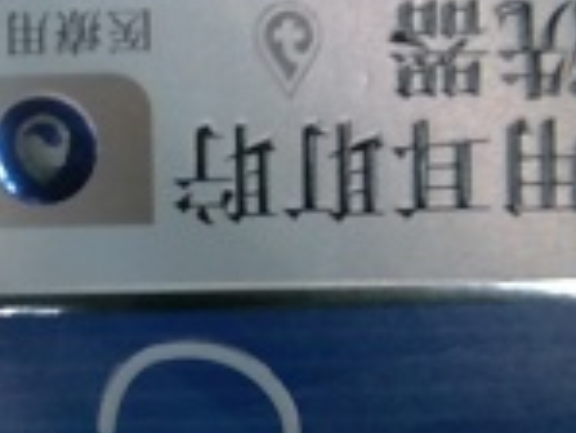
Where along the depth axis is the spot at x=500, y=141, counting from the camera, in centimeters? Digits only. 6.4
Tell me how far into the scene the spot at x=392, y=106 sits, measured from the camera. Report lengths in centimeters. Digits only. 6.2
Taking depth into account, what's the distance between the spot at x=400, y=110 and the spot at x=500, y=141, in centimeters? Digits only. 0.7
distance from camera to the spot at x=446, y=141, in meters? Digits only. 0.063
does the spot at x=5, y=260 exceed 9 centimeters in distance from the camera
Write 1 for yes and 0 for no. 0
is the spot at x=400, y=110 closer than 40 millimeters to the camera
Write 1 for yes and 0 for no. 0
